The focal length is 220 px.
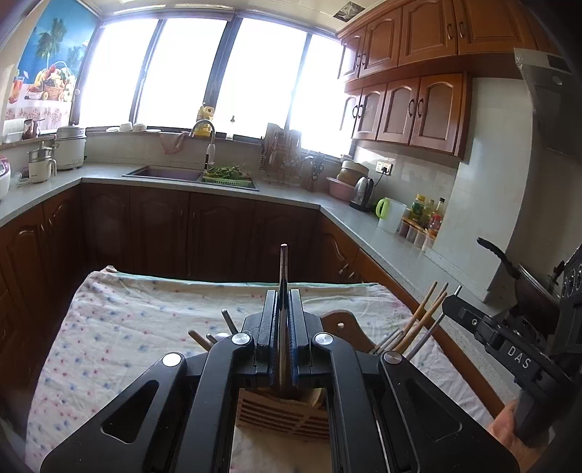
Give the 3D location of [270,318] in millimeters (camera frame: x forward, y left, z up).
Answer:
(94, 4, -35)

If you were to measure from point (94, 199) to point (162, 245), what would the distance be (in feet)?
1.68

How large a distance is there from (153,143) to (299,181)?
3.736ft

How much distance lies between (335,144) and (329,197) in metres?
0.64

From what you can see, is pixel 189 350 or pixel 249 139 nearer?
pixel 189 350

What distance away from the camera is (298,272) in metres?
1.41

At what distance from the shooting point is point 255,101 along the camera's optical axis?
5.200 ft

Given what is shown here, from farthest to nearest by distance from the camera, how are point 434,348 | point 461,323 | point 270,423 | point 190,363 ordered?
point 434,348 → point 270,423 → point 461,323 → point 190,363

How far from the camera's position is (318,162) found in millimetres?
1514

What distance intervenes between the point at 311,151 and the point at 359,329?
1.50 meters

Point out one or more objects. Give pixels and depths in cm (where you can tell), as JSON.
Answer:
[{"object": "slatted wooden utensil holder", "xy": [284, 412], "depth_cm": 17.2}, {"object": "sink", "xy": [164, 172], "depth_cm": 136.0}, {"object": "floral cloth", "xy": [120, 328], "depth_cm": 29.1}, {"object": "pan", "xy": [524, 280]}, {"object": "thin metal chopstick", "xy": [282, 265]}]

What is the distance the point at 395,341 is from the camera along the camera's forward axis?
18.6cm

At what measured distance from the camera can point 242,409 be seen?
0.18 meters

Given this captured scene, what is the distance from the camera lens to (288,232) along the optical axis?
128.7 cm

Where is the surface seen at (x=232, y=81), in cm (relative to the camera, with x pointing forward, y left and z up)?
(147.3, 38.9, 128.2)

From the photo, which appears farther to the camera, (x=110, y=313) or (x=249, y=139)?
(x=249, y=139)

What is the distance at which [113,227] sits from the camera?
3.391ft

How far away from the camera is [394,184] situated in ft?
4.55
